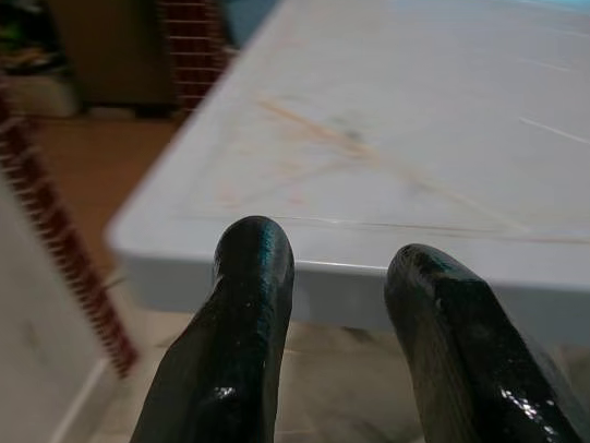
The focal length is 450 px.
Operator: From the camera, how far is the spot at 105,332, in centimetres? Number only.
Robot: 90.5
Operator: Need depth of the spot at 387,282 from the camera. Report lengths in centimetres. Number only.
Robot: 10.9
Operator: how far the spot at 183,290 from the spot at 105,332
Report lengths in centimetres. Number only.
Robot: 76.9
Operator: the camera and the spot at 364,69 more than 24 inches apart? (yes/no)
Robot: no
